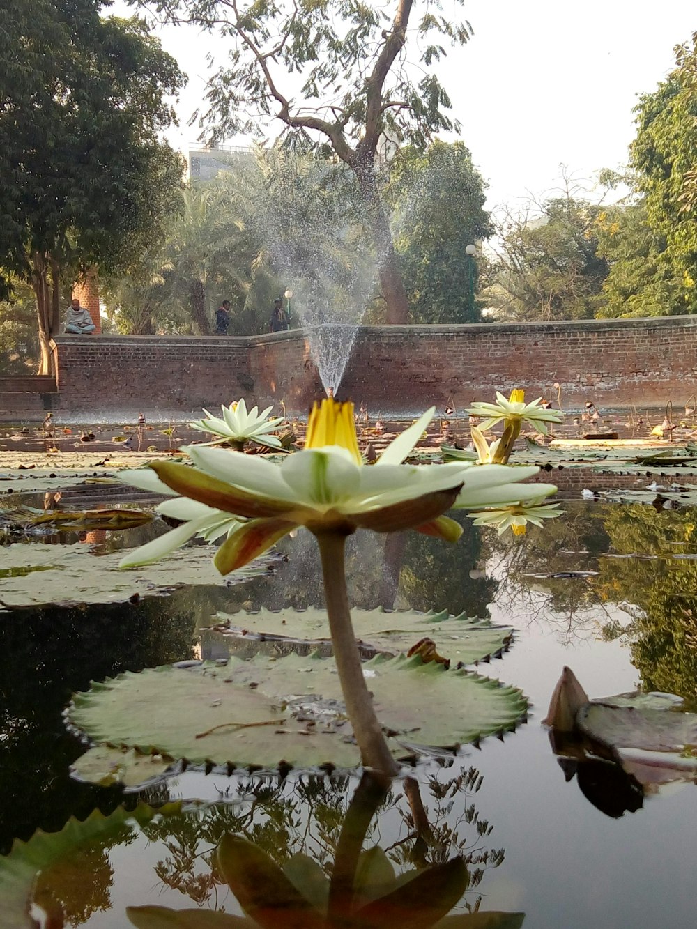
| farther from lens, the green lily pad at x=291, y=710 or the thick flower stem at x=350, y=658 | the green lily pad |
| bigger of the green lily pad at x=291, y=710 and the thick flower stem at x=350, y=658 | the green lily pad |
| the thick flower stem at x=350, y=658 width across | 1.1 cm |
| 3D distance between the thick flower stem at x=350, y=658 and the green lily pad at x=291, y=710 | 11.4 cm |
